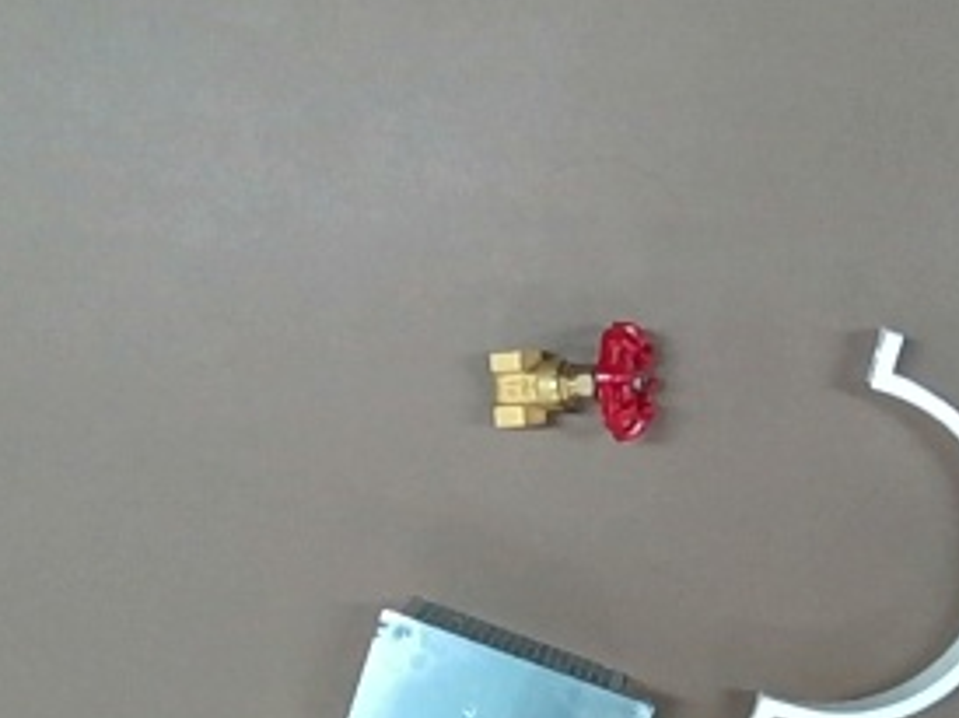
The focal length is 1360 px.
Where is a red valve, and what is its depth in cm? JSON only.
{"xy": [628, 380], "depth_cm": 58.3}
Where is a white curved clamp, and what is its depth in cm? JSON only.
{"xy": [915, 695], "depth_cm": 60.3}
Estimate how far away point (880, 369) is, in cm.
58.5
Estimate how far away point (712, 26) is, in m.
0.60
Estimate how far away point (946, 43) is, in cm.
58.9
